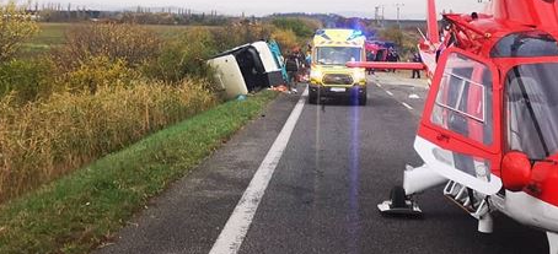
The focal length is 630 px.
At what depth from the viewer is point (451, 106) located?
6.25 m

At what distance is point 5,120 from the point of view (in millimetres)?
13411

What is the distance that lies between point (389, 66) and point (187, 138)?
437cm

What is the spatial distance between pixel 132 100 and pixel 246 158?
8.01 metres

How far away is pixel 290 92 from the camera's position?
28261 mm

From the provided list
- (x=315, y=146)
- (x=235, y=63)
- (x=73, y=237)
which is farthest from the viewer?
(x=235, y=63)

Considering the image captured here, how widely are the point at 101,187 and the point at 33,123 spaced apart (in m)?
6.39

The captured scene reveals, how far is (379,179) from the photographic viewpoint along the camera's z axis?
969 centimetres

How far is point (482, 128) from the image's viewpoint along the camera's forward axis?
5523 millimetres

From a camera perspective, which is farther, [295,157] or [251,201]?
[295,157]

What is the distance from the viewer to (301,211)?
7.58 metres

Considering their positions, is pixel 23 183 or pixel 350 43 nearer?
pixel 23 183

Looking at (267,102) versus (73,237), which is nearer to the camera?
(73,237)

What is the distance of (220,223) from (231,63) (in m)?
20.2

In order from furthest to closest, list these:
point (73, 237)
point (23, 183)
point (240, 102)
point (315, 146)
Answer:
point (240, 102), point (315, 146), point (23, 183), point (73, 237)

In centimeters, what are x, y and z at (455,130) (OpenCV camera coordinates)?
(165, 4, 597)

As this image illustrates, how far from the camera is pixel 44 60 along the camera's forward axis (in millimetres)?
24000

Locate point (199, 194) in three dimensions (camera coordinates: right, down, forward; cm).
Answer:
(-106, 90, 841)

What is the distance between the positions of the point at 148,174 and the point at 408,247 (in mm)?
4432

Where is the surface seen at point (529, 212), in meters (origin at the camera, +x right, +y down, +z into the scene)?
(1.89, 0.66, 4.81)

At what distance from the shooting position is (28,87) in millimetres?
21418

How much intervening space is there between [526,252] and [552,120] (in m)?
1.95

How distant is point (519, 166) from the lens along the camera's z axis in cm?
460
